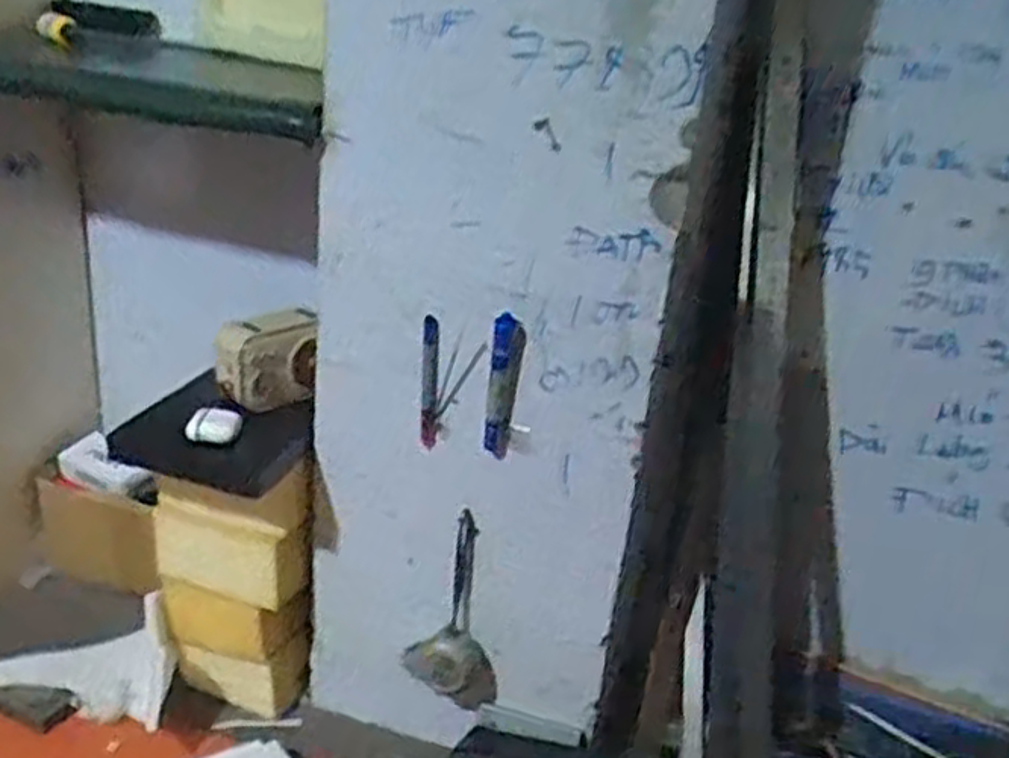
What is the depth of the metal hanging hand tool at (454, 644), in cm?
99.2
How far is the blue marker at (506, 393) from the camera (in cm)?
91.0
